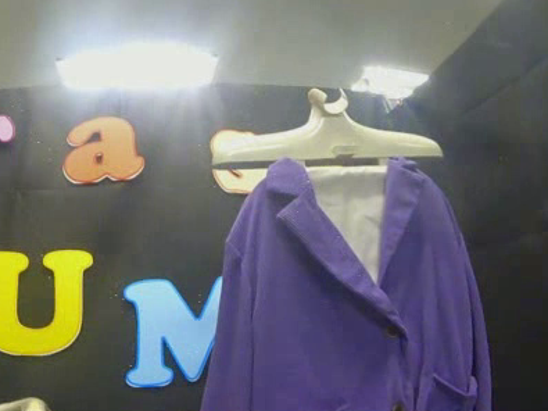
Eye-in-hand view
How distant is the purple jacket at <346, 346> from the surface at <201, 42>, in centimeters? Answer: 274.1 centimeters
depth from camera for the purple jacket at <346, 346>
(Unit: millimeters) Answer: 573 millimeters
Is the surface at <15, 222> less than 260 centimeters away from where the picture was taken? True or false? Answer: True
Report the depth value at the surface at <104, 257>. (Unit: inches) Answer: 43.4 inches
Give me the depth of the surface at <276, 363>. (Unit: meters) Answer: 0.543 meters
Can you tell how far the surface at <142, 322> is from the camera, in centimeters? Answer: 106.4 centimeters
